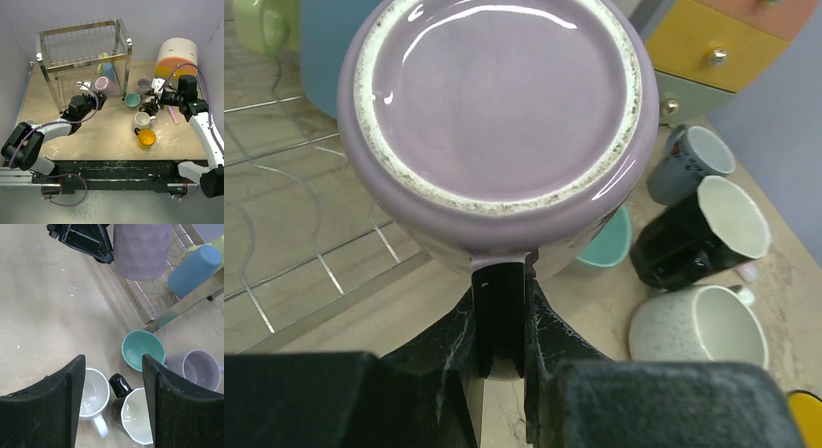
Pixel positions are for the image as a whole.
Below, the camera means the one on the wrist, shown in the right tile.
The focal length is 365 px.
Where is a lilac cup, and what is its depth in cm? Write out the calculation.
Pixel: (500, 102)
Edge pixels: (342, 137), (654, 137)
Apparent span = 654 - 342 = 312 px
Actual span: about 7.6 cm
Distance from the camera = focal length * actual span / apparent span = 365 * 7.6 / 312 = 8.9 cm
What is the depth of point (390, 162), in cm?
8.3
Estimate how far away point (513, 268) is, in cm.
9.1
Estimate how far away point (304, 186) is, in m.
0.284
